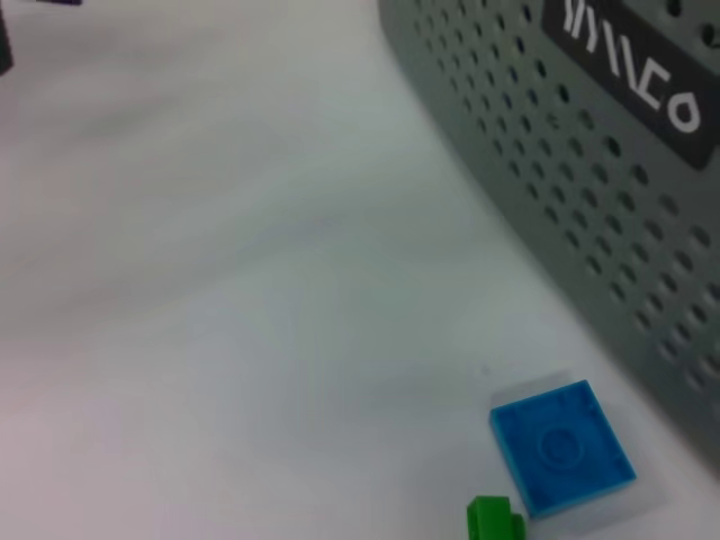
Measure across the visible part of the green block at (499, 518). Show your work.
Real size: about 1.5 cm
Opposite edges: (468, 518), (522, 518)
Size in pixels = 522 - 468 = 54 px
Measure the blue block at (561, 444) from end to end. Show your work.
Real size: about 3.2 cm
Opposite edges: (541, 395), (584, 500)
Size in pixels = sqrt((584 - 541)^2 + (500 - 395)^2) = 113 px
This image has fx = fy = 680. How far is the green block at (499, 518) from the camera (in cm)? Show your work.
Depth = focal length * real size / size in pixels = 680 * 1.5 / 54 = 18.9 cm
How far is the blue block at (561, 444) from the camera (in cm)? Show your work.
Depth = focal length * real size / size in pixels = 680 * 3.2 / 113 = 19.3 cm
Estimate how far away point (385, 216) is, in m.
0.266
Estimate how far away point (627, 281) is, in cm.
19.2
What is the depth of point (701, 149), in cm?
14.4
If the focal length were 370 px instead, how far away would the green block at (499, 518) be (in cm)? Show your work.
Depth = focal length * real size / size in pixels = 370 * 1.5 / 54 = 10.3 cm
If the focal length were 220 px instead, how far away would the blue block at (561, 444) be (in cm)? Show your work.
Depth = focal length * real size / size in pixels = 220 * 3.2 / 113 = 6.2 cm
